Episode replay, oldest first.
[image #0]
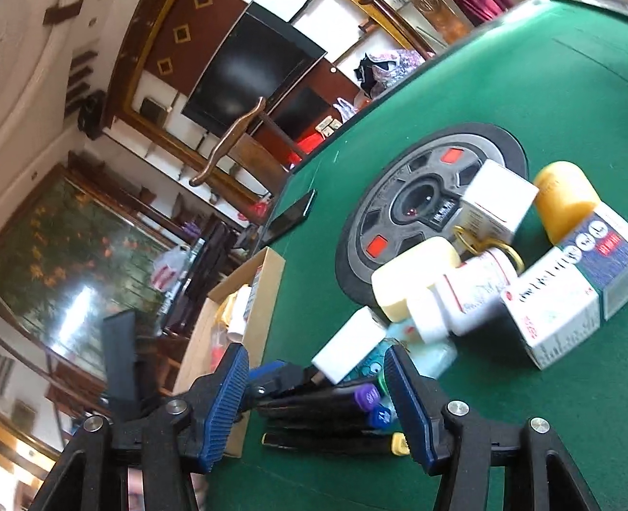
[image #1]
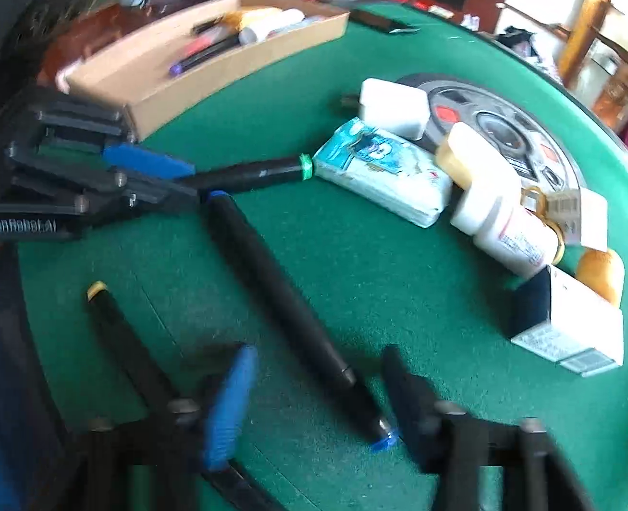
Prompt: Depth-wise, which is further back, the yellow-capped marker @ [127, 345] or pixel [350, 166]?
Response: pixel [350, 166]

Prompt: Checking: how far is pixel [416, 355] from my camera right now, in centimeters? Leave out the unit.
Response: 12.9

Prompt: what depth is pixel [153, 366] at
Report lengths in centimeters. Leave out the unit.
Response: 11.4

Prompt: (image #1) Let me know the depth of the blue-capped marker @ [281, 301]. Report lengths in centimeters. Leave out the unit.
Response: 13.0

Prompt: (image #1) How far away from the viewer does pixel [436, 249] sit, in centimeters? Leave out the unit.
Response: 15.9

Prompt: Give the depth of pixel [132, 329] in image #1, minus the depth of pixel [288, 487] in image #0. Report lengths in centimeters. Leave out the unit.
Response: -6.0

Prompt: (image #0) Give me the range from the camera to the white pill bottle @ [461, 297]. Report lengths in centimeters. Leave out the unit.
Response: 13.8

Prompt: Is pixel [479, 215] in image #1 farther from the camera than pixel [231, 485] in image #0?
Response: No

